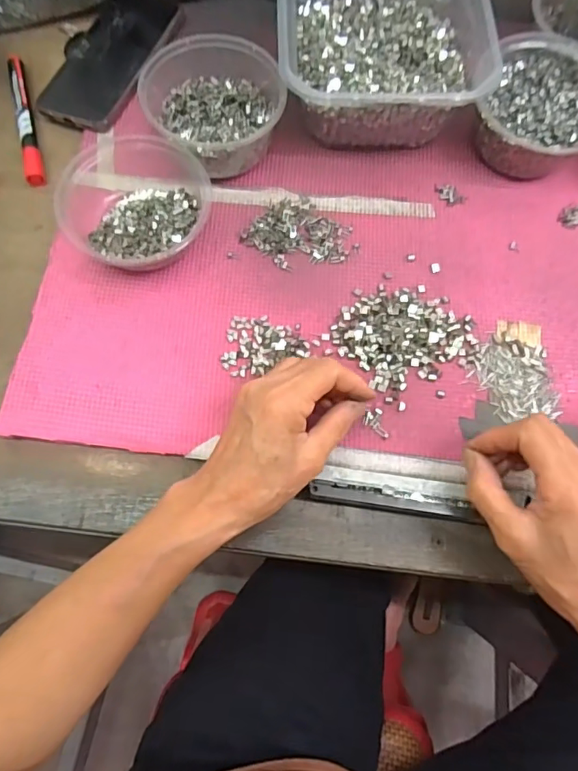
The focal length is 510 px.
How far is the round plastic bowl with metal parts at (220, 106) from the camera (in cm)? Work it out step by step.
Opposite edges: (138, 102), (286, 102)
Real size parallel to the image plane ≈ 12.5 cm
Size in the image = 286 − 138 = 148 px
Distance from the camera = focal length × real size ÷ size in the image = 510 × 12.5 ÷ 148 = 43.1 cm
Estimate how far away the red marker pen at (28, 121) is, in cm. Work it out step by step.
Opposite edges: (16, 56), (36, 187)
Real size parallel to the image plane ≈ 12.0 cm
Size in the image = √((36 − 16)² + (187 − 56)²) = 133 px
Distance from the camera = focal length × real size ÷ size in the image = 510 × 12.0 ÷ 133 = 46.0 cm
